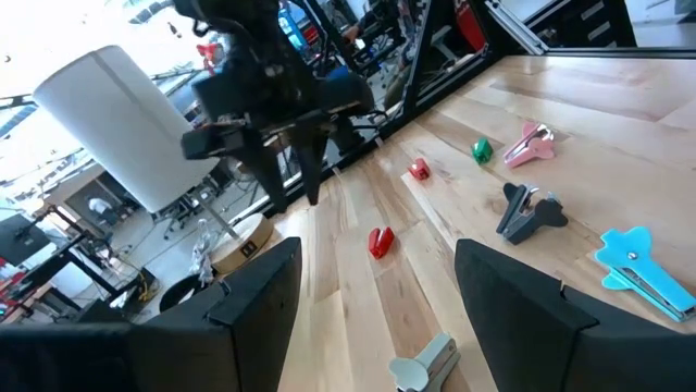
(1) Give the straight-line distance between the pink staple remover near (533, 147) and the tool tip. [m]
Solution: roughly 0.339 metres
